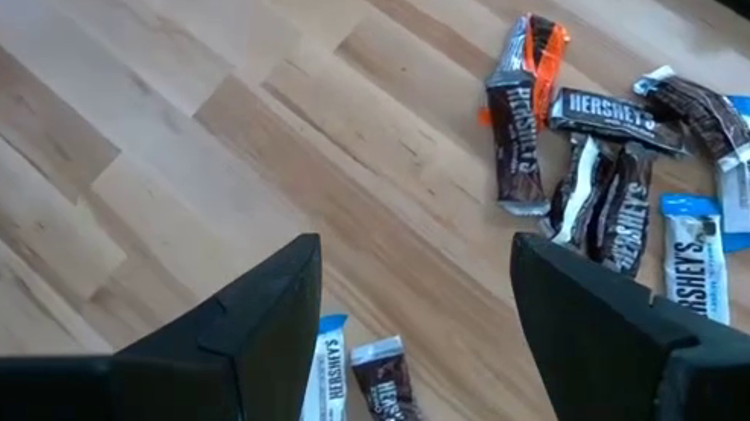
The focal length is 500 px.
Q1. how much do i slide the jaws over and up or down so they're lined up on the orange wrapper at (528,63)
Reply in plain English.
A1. Roughly 82 millimeters right and 11 millimeters up.

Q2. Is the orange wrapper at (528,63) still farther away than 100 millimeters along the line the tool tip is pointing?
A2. yes

